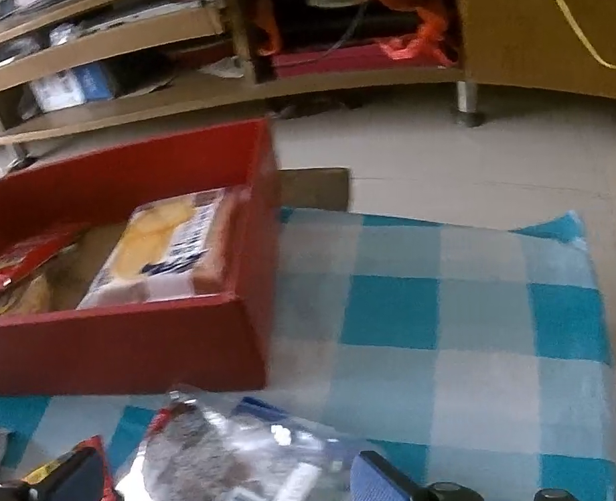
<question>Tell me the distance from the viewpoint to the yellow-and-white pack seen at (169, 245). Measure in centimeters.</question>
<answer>32.0 cm</answer>
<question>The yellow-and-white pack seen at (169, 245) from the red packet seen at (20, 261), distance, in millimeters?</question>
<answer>115 mm</answer>
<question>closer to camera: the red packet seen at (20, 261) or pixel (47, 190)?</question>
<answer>the red packet seen at (20, 261)</answer>
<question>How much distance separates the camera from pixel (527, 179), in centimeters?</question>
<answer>79.7 cm</answer>
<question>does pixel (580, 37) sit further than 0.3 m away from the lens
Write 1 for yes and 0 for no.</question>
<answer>1</answer>
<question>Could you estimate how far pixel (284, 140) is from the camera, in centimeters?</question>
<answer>98.7 cm</answer>
